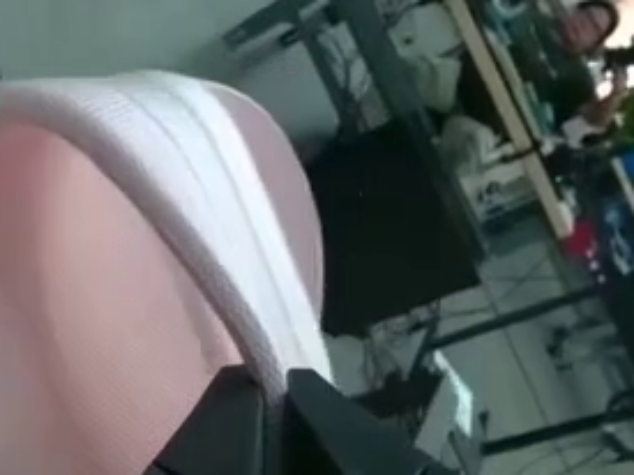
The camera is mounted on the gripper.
Operator: Let me know whether the surface at (374, 141) is farther from the camera than 4 ft.
Robot: Yep.
Operator: How far is the surface at (512, 111) from me, looking through this camera? Tell me briefly.
Robot: About 8.7 ft from the camera.
Operator: Would you say the surface at (164, 8) lies more than 3.6 ft from where the camera is?
Robot: Yep.
Operator: How far back from the lens is the surface at (517, 137)? Answer in a sentence.
Robot: It's 8.7 ft away.
